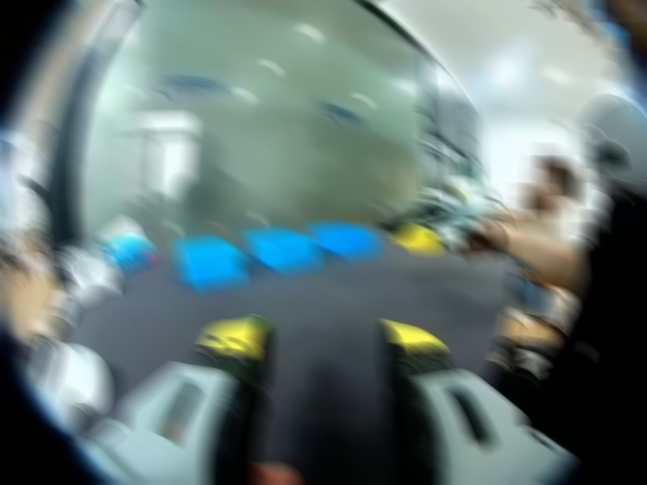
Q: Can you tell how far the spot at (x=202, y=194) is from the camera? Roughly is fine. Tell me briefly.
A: Roughly 56 cm.
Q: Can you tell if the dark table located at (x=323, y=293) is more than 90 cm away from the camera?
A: No
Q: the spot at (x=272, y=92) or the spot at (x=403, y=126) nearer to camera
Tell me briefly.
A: That would be the spot at (x=272, y=92).
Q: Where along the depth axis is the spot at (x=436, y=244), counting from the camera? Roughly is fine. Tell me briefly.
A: Close to 30 cm.
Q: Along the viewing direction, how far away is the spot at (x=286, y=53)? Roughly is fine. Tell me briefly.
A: Approximately 60 cm.
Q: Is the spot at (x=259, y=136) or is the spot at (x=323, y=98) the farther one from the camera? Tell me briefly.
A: That's the spot at (x=323, y=98).
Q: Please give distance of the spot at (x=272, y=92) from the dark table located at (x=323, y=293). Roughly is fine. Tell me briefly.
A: I get 69 cm.
